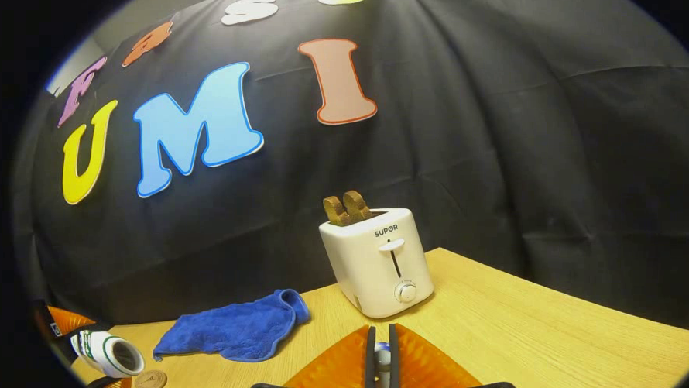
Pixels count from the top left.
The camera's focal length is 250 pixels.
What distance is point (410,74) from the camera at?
About 619 mm.
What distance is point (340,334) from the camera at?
About 302 mm.
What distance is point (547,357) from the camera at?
About 115 mm.
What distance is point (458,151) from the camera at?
About 552 mm.
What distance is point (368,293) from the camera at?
About 310 mm.
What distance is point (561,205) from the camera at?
About 340 mm.
